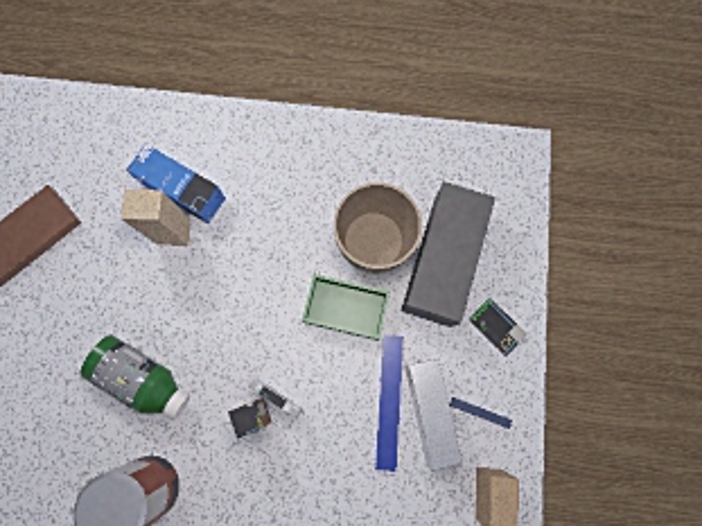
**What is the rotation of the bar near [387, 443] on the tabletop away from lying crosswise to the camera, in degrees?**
86 deg.

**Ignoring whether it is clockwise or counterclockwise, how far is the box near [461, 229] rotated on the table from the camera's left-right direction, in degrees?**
72 deg.

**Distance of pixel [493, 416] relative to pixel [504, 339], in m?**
0.086 meters.

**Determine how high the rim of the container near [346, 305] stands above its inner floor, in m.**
0.025 meters.

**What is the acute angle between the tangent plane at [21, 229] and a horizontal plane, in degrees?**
0 deg.

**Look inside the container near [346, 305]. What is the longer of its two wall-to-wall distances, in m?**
0.083 meters.

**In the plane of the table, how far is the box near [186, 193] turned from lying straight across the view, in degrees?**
31 deg.

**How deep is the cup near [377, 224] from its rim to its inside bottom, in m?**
0.077 meters.

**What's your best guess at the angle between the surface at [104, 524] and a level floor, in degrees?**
0 deg.

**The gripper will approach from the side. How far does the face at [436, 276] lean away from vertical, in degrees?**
90 deg.

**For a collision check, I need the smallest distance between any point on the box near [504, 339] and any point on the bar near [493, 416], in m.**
0.064 meters.

